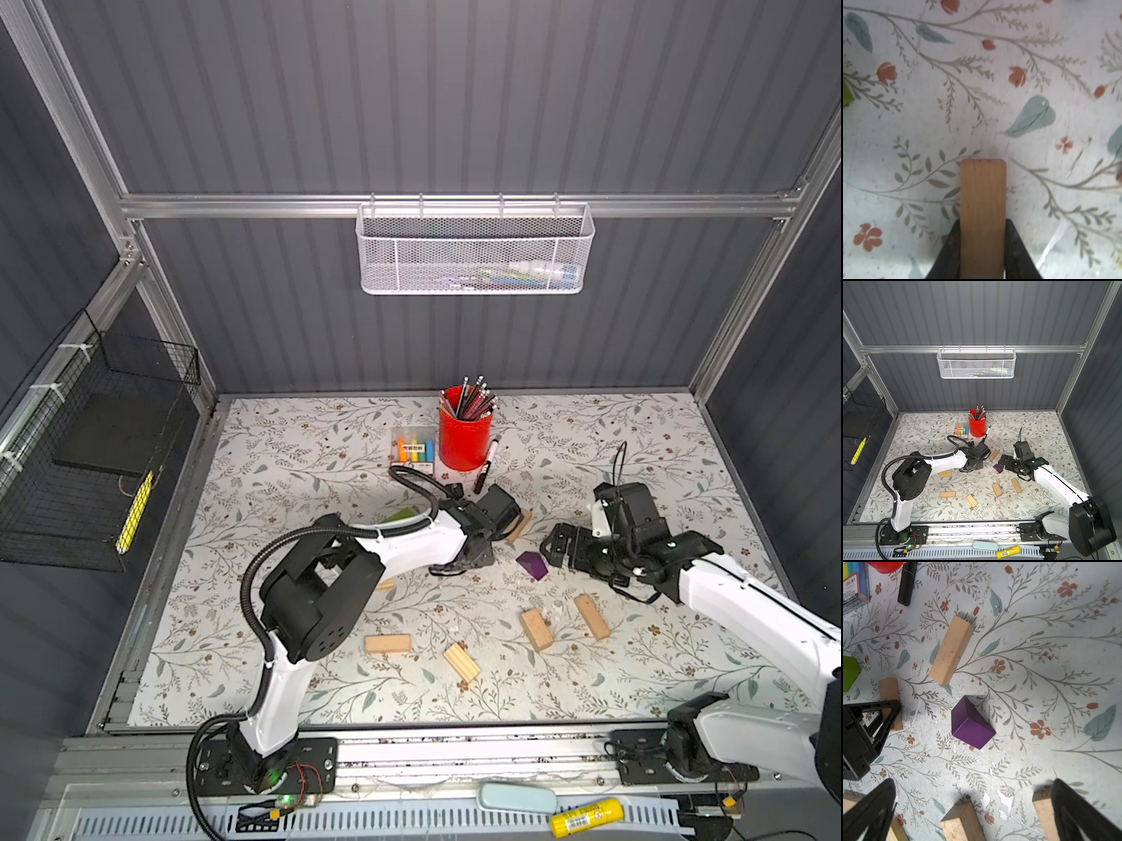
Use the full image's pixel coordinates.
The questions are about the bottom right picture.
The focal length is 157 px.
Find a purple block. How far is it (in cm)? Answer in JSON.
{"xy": [972, 723], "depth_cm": 16.4}
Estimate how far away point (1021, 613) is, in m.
0.16
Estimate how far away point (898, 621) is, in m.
0.24
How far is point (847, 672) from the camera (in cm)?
27.0
